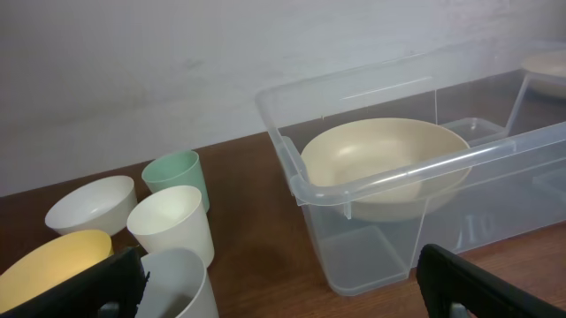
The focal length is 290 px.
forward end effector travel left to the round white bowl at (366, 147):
32.1 centimeters
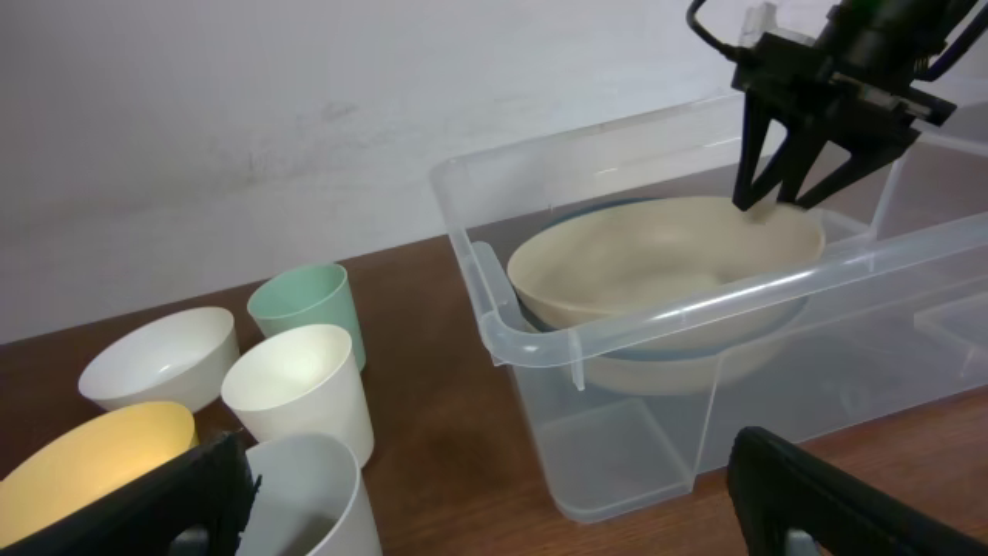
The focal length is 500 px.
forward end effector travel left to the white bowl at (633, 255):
31.8 centimeters
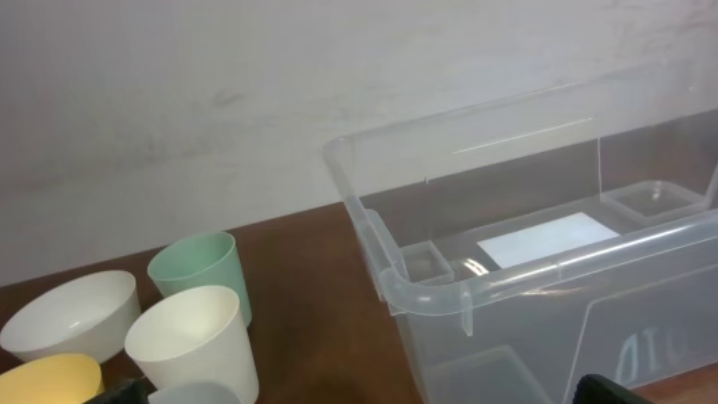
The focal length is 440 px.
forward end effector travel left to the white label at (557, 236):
33.5 centimeters
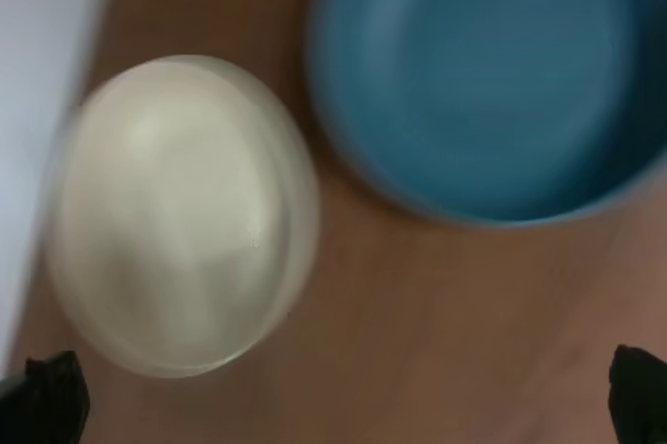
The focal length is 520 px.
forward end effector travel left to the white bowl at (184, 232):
26.2 centimeters
